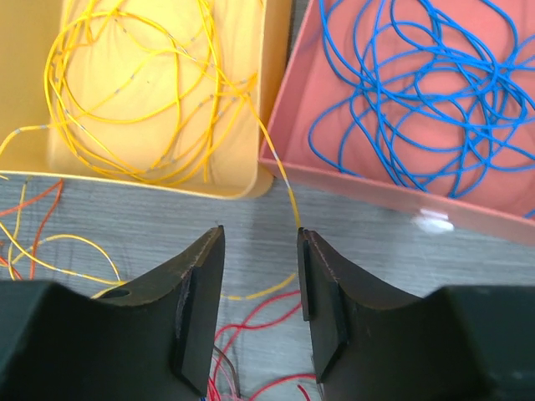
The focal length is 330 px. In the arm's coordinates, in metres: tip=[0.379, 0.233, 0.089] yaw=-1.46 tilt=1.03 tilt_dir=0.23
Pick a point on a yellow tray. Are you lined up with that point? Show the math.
Yellow tray: at (253, 35)
Going straight down, the gripper lands at: (284, 241)
Gap right in the picture: about -0.020 m
Gap up in the picture: about 0.141 m
Picture right, in the arm's axes = (cos(yaw), sin(yaw)) = (cos(-1.46), sin(-1.46)) = (0.111, -0.994)
Picture up, in the arm's axes = (-sin(yaw), cos(yaw)) = (0.994, 0.111)
Move = gap right * picture right + gap up * picture up = -0.020 * (0.111, -0.994) + 0.141 * (0.994, 0.111) = (0.138, 0.036) m
New position = tip + move = (0.379, 0.233) + (0.138, 0.036) = (0.517, 0.269) m
Length of the move = sqrt(0.138^2 + 0.036^2) = 0.143 m
Lined up (within 0.02 m)? 0.143 >= 0.02, so no
